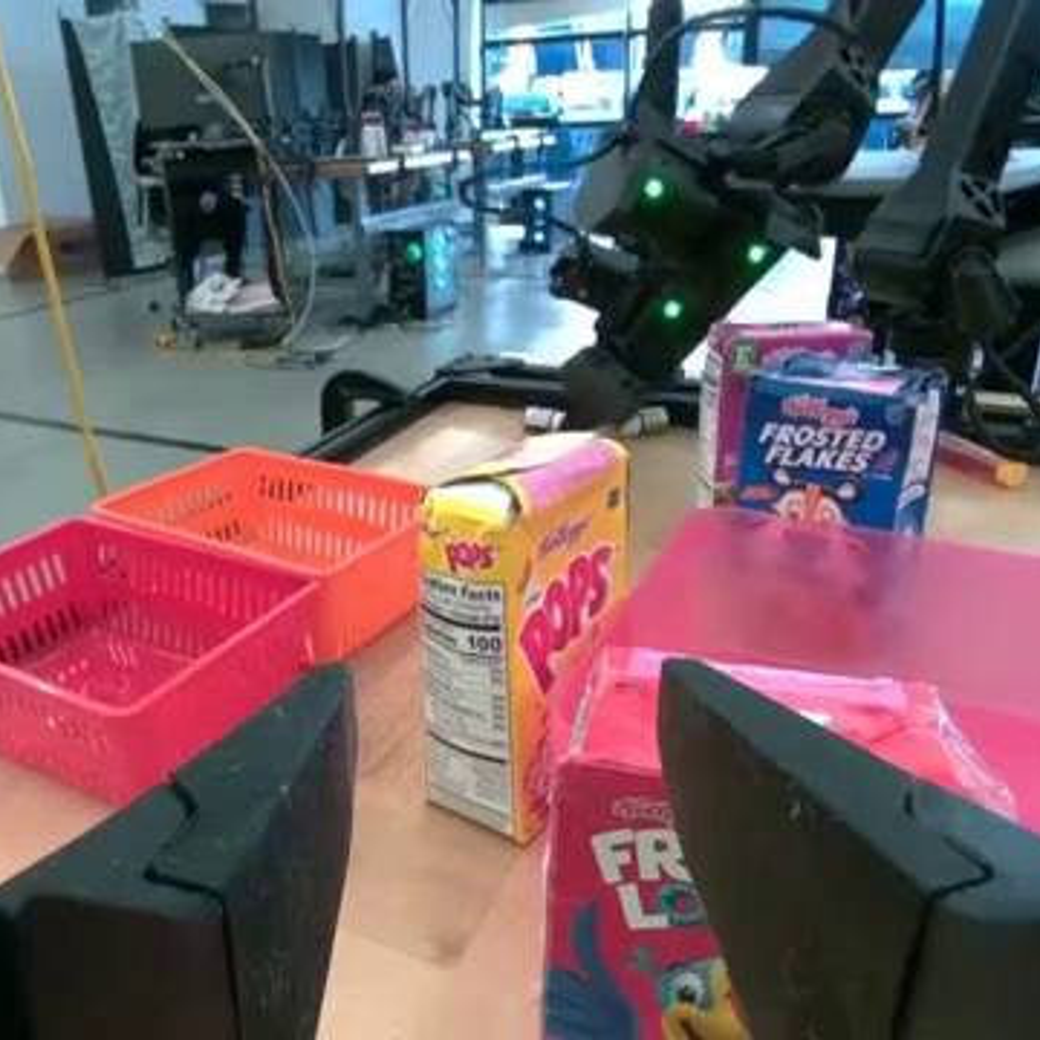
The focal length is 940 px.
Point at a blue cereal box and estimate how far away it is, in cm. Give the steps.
Pixel: (842, 431)
Edges: (828, 522), (849, 362)
Apparent span = √((849 − 828)² + (522 − 362)²) = 161 px
Real span ≈ 6.9 cm
Depth = focal length × real span ÷ apparent span = 940 × 6.9 ÷ 161 = 40.3 cm
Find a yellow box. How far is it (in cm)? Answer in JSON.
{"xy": [518, 521], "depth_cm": 27.4}
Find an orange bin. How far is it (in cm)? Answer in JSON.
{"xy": [322, 518], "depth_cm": 50.8}
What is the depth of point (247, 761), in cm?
7.9
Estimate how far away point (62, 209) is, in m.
5.019
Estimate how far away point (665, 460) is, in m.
0.651
